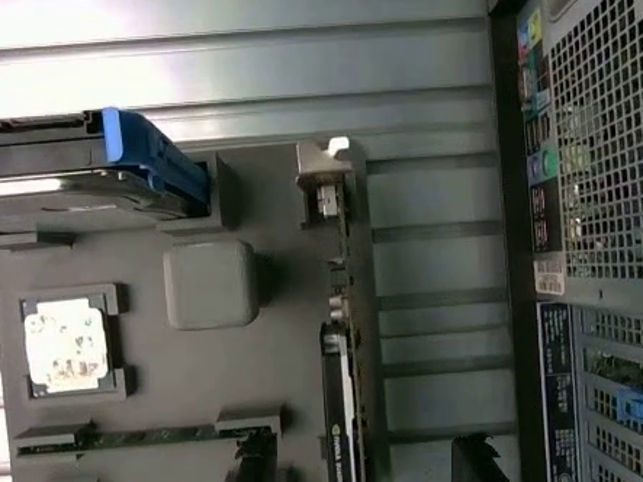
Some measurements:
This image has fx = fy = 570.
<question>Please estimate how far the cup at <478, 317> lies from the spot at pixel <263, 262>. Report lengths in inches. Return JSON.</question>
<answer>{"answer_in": null}</answer>
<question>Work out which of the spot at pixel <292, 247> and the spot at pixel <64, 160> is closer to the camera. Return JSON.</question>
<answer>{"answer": "spot at pixel <64, 160>"}</answer>
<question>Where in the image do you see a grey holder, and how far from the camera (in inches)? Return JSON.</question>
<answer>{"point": [256, 206], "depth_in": 13.2}</answer>
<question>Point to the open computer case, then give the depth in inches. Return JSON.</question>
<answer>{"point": [610, 144], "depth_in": 9.0}</answer>
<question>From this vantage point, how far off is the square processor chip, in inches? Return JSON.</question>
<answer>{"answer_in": 12.2}</answer>
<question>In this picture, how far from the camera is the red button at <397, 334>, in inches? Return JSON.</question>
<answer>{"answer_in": null}</answer>
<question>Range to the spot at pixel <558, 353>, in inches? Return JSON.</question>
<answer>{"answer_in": 12.3}</answer>
